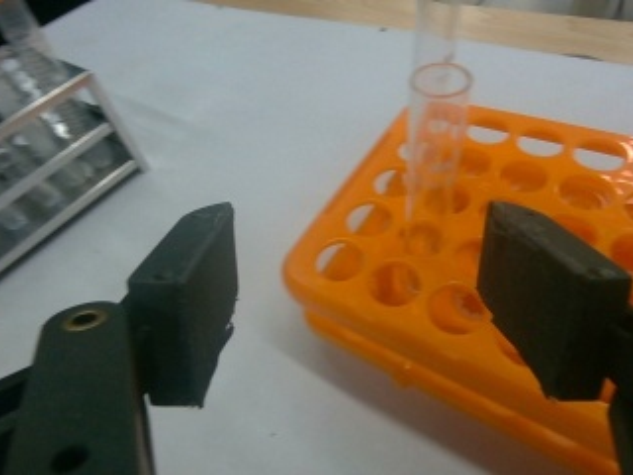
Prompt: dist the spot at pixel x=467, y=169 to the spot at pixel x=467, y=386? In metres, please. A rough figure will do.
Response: 0.09 metres

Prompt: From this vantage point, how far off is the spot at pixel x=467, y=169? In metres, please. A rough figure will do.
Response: 0.18 metres

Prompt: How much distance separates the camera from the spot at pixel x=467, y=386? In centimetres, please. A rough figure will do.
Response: 14 centimetres

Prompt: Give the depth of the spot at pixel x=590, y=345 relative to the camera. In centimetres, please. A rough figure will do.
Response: 7 centimetres

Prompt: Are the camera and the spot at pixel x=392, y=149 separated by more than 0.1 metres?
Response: Yes

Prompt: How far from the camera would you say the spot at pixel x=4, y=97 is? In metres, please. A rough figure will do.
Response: 0.23 metres

